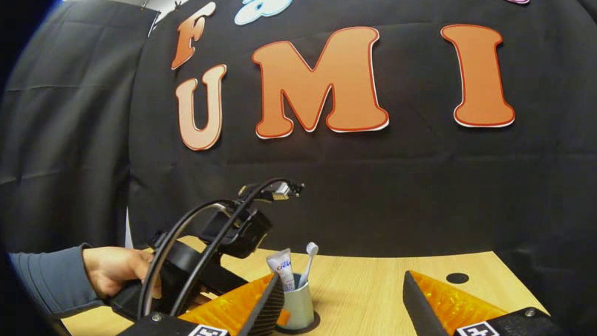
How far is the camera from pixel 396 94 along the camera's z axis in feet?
1.50

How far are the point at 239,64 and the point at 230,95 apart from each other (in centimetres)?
11.1

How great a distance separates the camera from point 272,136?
615 millimetres

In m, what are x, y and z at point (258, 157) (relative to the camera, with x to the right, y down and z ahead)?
(-0.112, -0.033, 0.651)

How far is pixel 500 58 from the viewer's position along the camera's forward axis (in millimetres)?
328

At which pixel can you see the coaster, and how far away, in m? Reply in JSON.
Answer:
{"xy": [300, 327], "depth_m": 0.298}

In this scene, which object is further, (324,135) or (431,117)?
(324,135)

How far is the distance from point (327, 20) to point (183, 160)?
0.70m

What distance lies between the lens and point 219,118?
700mm

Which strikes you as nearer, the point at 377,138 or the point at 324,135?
the point at 377,138

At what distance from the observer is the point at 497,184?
38.7 centimetres

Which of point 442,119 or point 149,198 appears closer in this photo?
point 442,119

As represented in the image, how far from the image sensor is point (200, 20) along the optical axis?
0.74 metres

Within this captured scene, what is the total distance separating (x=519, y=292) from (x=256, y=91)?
0.81m

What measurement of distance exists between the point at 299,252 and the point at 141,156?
31.22 inches

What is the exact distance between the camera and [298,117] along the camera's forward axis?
0.57m

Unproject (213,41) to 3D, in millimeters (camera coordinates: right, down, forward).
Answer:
(-327, -506, 704)

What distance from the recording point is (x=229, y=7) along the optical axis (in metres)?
0.67
